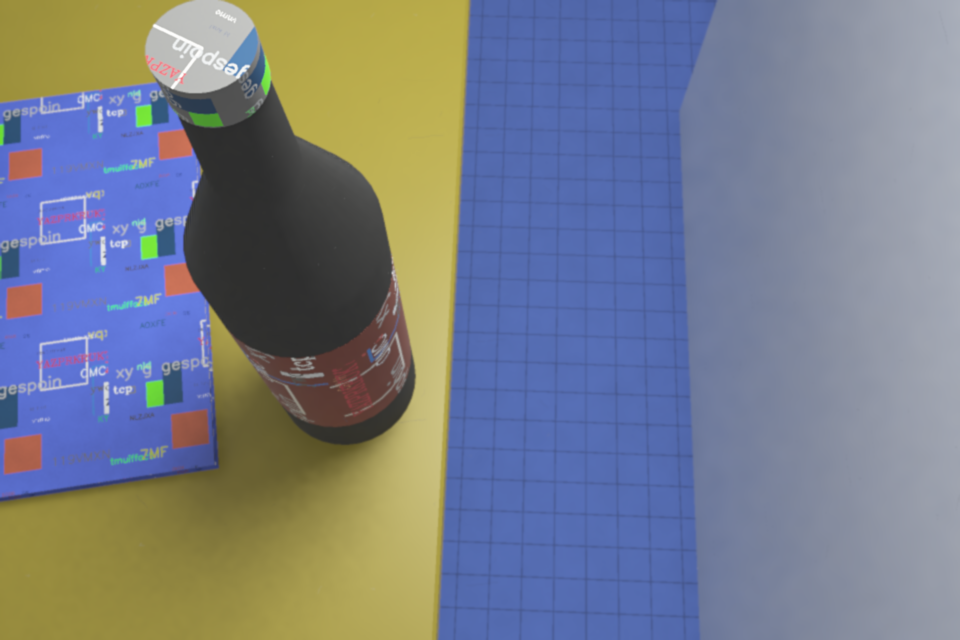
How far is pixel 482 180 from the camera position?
1.657 metres

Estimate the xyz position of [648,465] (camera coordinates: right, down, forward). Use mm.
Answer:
(257, 222, 1484)

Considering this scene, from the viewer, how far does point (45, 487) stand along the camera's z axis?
0.512m

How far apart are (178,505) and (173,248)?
0.482 ft

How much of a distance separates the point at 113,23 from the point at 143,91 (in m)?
0.065

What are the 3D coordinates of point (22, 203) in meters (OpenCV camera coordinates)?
(-0.268, -0.068, 0.571)

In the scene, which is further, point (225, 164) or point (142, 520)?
point (142, 520)

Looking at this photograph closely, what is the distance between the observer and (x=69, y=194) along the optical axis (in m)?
0.573

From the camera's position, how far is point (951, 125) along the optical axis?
670 millimetres

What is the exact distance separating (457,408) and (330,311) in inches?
46.02

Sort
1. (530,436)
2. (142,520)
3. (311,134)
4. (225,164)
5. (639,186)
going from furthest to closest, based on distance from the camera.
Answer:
(639,186)
(530,436)
(311,134)
(142,520)
(225,164)

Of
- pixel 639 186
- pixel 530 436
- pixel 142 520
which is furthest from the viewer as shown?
pixel 639 186

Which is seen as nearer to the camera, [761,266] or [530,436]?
[761,266]

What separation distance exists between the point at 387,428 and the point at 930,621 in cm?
41.9

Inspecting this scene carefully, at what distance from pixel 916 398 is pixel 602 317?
869 mm

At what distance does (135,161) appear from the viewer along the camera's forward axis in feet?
1.904

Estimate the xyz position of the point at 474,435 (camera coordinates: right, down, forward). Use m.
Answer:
(-0.008, 0.178, 1.501)

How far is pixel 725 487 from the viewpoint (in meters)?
1.276

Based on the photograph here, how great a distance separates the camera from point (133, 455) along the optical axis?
0.518 m

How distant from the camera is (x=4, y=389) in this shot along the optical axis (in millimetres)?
531

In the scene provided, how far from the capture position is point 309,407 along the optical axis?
0.459 metres

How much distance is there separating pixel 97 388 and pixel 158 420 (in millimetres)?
40

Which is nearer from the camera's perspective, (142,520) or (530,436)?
(142,520)
